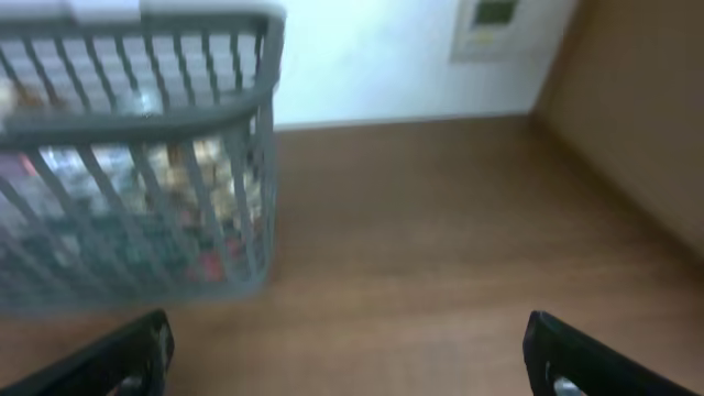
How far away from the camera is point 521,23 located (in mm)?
696

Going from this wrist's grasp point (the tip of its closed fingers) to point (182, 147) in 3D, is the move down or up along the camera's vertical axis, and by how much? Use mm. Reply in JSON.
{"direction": "up", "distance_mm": 73}

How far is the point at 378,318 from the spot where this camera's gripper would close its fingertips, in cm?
35.5

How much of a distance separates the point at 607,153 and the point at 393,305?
1.716 ft

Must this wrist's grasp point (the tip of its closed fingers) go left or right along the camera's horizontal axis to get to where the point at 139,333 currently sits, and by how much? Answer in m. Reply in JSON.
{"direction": "left", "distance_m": 0.047}

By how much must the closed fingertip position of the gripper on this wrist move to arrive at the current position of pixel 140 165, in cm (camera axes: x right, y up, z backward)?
(-16.2, 5.9, -18.2)

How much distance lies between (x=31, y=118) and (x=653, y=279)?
0.689m

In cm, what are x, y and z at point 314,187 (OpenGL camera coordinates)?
(-6.0, 1.7, -62.4)

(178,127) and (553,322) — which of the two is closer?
(553,322)

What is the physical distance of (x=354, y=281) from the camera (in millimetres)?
473

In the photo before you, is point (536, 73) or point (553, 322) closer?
point (553, 322)

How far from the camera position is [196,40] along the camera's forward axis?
46.3 centimetres

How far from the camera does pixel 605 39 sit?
643 mm

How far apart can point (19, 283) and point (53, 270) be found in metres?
0.050

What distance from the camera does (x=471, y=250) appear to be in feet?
1.686

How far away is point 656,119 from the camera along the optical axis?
0.561 m

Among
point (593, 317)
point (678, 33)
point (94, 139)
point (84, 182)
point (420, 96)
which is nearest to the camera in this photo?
point (94, 139)

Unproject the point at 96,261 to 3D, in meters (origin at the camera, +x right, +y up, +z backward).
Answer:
(-0.258, -0.066, -0.362)

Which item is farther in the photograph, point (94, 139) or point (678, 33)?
point (678, 33)

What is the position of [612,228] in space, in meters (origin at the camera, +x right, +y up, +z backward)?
(0.409, -0.048, -0.549)

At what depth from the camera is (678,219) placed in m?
0.539

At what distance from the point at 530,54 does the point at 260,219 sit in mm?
678

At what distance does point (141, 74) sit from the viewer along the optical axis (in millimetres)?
478

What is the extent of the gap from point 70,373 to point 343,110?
74.9 centimetres

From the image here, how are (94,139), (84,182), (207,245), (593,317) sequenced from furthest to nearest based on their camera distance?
1. (593,317)
2. (207,245)
3. (84,182)
4. (94,139)

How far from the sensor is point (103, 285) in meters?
0.398

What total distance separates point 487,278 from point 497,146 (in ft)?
1.151
